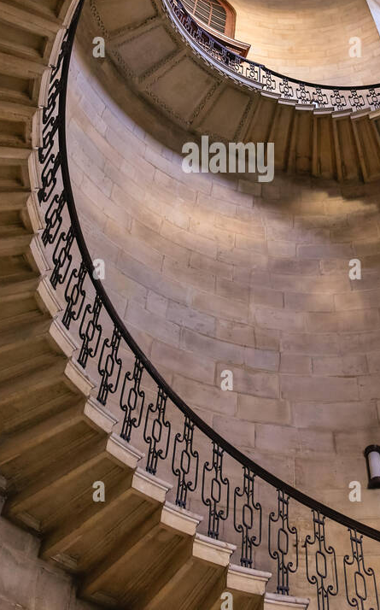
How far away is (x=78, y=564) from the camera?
5985 mm

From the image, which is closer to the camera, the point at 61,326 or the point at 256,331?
the point at 61,326

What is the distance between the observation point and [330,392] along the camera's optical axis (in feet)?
28.5

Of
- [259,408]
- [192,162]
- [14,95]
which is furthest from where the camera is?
[192,162]

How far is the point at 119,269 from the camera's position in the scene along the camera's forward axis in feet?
28.3

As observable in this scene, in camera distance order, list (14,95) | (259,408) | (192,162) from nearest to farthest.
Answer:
1. (14,95)
2. (259,408)
3. (192,162)

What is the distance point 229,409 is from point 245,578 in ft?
9.43

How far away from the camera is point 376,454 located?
786 cm

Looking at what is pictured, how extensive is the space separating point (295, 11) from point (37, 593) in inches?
478

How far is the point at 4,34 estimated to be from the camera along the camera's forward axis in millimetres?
5333

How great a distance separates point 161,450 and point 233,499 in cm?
76

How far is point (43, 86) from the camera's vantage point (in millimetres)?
5441

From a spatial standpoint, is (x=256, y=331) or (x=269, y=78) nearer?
(x=256, y=331)

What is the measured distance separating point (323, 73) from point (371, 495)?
25.7ft

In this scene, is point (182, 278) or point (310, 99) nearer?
point (182, 278)

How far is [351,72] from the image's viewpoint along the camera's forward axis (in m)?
12.8

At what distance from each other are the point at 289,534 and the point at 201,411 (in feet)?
4.98

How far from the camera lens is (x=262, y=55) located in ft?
44.1

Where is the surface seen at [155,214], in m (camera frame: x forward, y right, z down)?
(9.55, -0.42, -1.11)

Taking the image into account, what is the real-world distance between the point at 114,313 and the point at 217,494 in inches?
88.1

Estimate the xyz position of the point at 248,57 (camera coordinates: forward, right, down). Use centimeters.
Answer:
(1324, 101, -431)

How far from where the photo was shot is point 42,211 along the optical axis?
6447 mm

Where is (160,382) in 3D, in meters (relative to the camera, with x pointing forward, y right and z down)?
(6.09, -0.22, 0.57)
